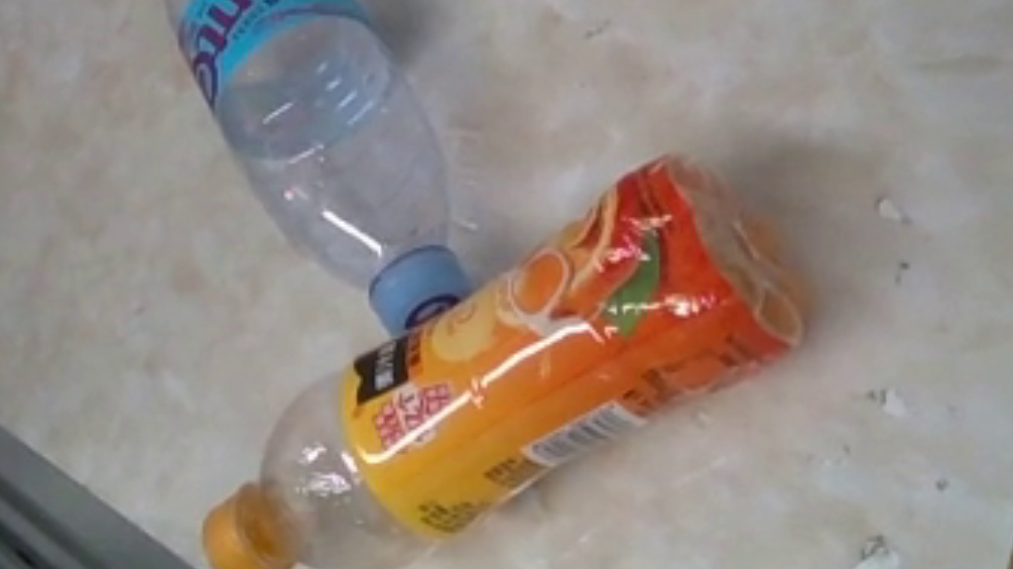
- Teleop here, how wide is the orange bottle near (663,295) so I can set the jaws?
- 5.2 cm
- What's the depth to the orange bottle near (663,295)?
- 30.6 cm
